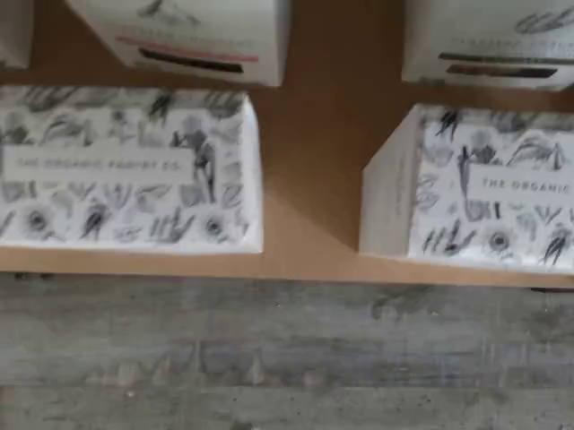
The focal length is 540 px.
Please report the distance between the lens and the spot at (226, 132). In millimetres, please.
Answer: Estimated at 218 mm.
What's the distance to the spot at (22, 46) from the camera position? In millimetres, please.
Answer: It's roughly 402 mm from the lens.
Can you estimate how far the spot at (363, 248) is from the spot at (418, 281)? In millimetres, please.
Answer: The distance is about 63 mm.
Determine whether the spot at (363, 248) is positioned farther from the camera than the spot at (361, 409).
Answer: No.
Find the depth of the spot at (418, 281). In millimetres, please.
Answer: It's 406 mm away.
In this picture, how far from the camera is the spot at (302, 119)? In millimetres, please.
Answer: It's about 407 mm away.
